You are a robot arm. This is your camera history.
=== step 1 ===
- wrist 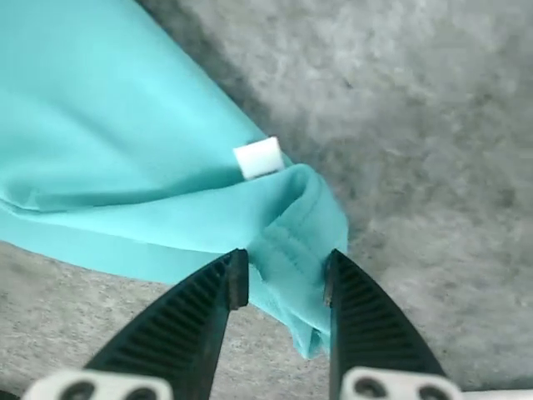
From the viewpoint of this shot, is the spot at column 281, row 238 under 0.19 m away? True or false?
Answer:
True
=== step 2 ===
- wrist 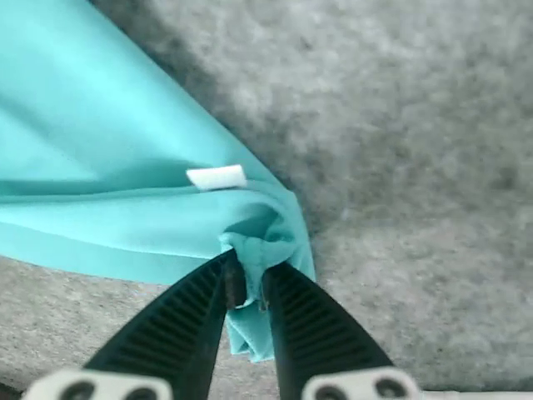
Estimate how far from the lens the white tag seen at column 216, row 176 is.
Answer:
Approx. 0.116 m
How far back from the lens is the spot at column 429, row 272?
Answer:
Approx. 0.141 m
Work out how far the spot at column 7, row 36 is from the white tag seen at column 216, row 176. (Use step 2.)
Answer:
Approx. 0.065 m
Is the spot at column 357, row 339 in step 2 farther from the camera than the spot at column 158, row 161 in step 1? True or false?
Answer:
False
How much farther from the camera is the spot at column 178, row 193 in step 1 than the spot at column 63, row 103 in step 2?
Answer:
0.025 m
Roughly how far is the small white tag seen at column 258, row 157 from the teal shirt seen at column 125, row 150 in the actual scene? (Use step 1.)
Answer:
Approx. 0.045 m
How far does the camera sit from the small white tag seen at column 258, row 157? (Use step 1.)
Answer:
Approx. 0.125 m
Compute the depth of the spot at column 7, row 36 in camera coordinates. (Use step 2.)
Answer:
Approx. 0.097 m
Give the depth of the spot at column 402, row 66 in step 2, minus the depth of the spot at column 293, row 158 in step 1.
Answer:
-0.037 m
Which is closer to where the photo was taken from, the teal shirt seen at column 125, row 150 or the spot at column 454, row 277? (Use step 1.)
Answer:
The teal shirt seen at column 125, row 150
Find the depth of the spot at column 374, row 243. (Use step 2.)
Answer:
Approx. 0.136 m
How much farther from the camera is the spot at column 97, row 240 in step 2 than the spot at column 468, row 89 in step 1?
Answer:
0.022 m
